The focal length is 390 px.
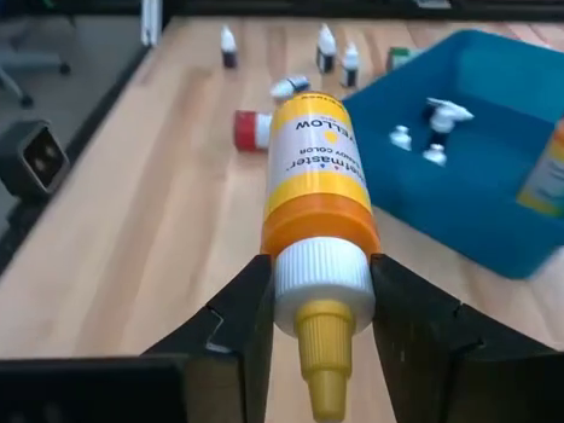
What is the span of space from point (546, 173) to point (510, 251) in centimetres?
7.5

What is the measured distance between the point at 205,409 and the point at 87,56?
110.63 inches

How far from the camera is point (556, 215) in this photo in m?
0.29

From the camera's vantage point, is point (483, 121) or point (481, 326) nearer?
point (481, 326)

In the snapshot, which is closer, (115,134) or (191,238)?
(191,238)

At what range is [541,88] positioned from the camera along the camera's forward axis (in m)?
0.39

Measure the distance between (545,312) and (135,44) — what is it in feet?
1.89

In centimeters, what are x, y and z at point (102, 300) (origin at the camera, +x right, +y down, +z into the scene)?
(-11.7, 5.8, 26.0)

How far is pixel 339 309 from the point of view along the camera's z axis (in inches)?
3.58

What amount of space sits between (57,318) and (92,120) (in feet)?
0.78

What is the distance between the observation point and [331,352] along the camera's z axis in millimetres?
86

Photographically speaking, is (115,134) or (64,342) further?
(115,134)

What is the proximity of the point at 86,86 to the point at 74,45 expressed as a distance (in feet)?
1.88

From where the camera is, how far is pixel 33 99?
6.763 ft

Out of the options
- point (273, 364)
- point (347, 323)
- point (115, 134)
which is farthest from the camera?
point (115, 134)

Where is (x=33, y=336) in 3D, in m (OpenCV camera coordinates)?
(-0.151, 0.076, 0.242)

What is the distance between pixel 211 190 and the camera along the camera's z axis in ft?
1.10

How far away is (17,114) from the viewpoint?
1.97 meters

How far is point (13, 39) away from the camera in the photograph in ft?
8.43

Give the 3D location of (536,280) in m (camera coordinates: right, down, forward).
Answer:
(0.176, 0.048, 0.266)

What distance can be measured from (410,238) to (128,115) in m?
0.31

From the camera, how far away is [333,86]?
0.47m

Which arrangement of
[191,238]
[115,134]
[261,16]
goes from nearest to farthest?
[191,238] < [115,134] < [261,16]
